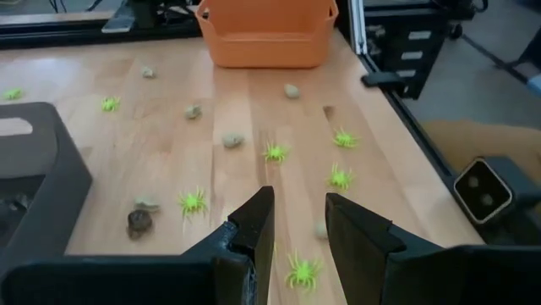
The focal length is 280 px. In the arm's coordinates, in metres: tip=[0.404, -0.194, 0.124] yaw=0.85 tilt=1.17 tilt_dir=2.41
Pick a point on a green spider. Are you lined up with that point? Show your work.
Green spider: pixel (303, 274)
Spot straight below the gripper: below the image
Error right in the image ≈ 0.015 m
Error up in the image ≈ 0.024 m
Image right, in the arm's axes = (cos(yaw), sin(yaw)) = (cos(0.85), sin(0.85)) = (0.660, 0.751)
Image up, in the arm's axes = (-sin(yaw), cos(yaw)) = (-0.751, 0.660)
Move = error right × image right + error up × image up = 0.015 × (0.660, 0.751) + 0.024 × (-0.751, 0.660) = (-0.008, 0.027) m
New position = tip + move = (0.404, -0.194) + (-0.008, 0.027) = (0.396, -0.167) m
Distance to move = √((-0.008)² + 0.027²) = 0.028 m
Lined up (within 0.02 m)? 0.028 ≥ 0.02, so no
